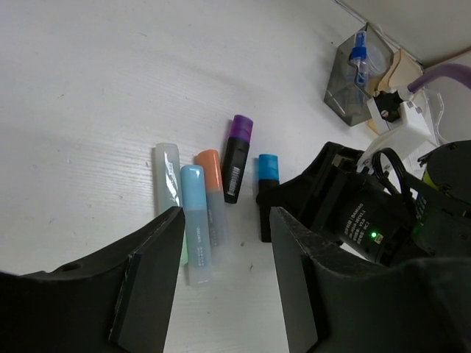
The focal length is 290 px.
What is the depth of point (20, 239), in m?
0.212
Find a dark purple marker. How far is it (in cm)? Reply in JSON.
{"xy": [238, 145], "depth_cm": 32.8}
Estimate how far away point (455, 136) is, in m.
0.724
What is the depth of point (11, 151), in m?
0.222
